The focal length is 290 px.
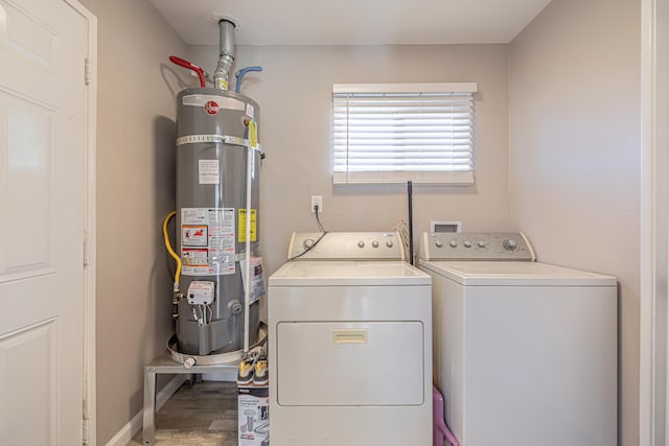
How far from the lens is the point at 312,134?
2.08 metres

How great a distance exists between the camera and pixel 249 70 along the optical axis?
1.90m

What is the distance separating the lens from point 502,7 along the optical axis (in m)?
1.70

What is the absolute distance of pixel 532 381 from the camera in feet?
3.84

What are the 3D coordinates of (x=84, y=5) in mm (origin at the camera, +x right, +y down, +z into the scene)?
(-1051, -912, 1229)

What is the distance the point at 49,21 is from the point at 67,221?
2.44 ft

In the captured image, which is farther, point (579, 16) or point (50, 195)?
point (579, 16)

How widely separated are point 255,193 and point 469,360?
1403 millimetres

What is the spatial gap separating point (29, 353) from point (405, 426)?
1441 millimetres

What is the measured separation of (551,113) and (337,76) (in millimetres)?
1335

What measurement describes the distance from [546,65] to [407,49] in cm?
86

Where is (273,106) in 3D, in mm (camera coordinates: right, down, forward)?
(-433, -828, 2072)

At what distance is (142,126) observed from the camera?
5.26 ft

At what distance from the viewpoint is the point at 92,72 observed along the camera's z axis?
1.26 meters

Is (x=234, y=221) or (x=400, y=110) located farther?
(x=400, y=110)

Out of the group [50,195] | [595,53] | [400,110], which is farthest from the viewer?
[400,110]

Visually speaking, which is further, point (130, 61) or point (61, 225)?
point (130, 61)

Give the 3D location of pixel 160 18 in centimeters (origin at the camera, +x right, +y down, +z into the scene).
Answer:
(-105, -123, 176)

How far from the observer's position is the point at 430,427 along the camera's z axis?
125cm

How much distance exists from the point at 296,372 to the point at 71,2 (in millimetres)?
1752

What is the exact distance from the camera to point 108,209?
137 cm

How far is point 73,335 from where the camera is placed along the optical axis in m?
1.19

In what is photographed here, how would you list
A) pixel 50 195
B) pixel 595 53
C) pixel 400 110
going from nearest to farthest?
1. pixel 50 195
2. pixel 595 53
3. pixel 400 110
